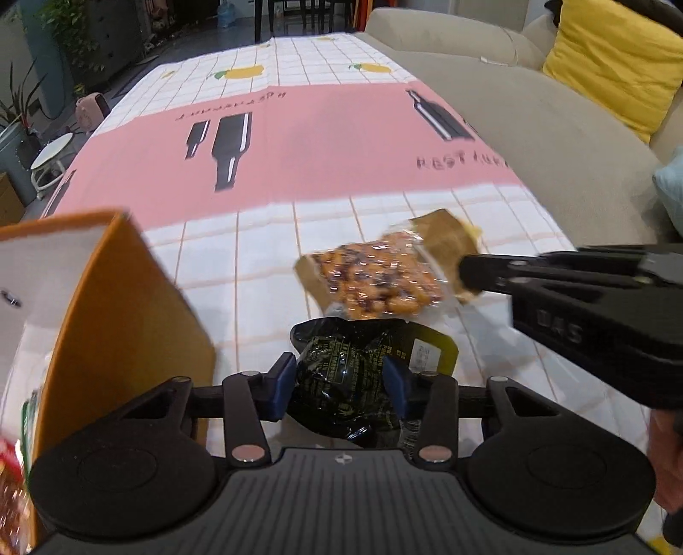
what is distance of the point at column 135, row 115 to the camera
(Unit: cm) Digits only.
40.4
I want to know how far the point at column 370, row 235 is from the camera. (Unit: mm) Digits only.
241
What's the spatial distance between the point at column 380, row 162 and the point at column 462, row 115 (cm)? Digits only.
20.7
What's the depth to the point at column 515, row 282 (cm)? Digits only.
9.3
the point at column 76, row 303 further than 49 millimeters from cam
Yes
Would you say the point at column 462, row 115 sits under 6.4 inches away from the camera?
No
